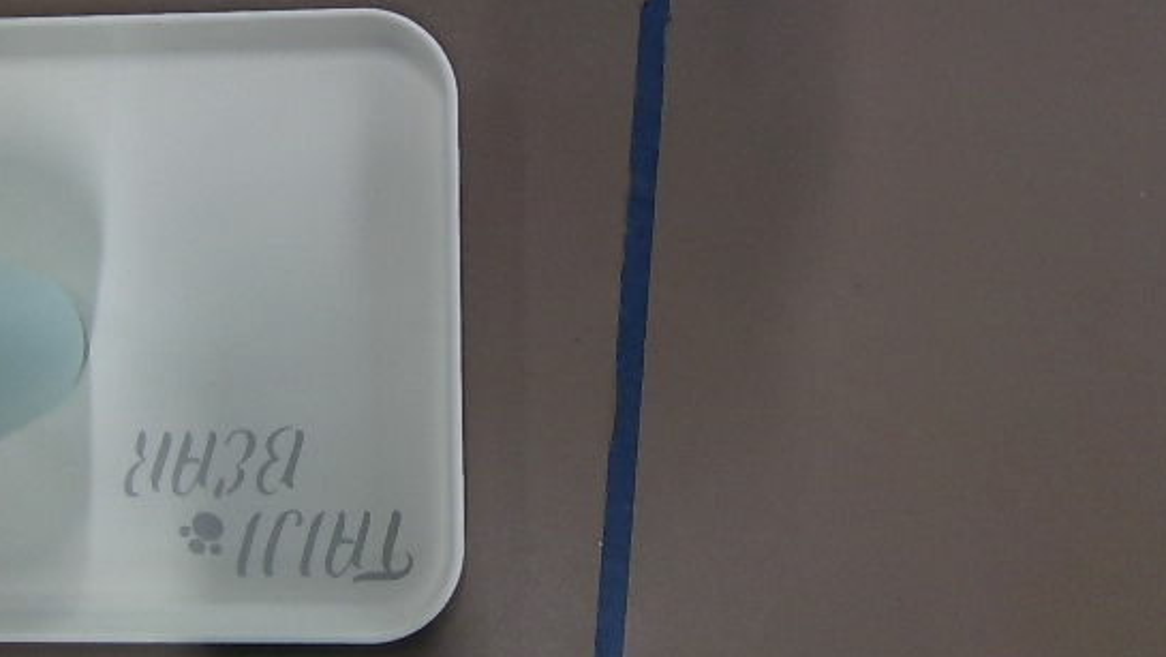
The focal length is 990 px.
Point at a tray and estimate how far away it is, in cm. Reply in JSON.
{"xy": [234, 182], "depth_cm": 35.8}
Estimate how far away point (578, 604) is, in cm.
35.1
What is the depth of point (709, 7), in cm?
35.6
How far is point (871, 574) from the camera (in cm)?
34.8
